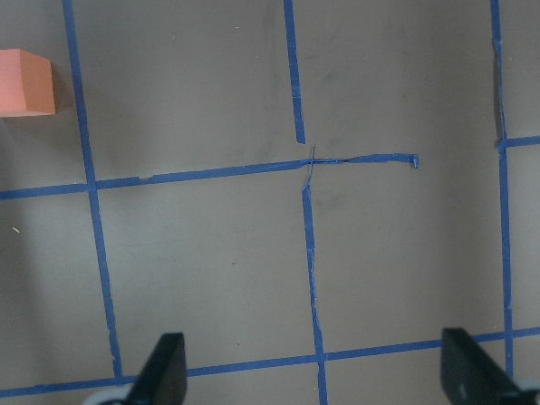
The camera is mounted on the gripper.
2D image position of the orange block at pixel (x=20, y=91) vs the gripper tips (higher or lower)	higher
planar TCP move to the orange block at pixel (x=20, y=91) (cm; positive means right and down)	[-26.8, -12.6]
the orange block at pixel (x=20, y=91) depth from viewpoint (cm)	41.1
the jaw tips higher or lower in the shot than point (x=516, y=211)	lower
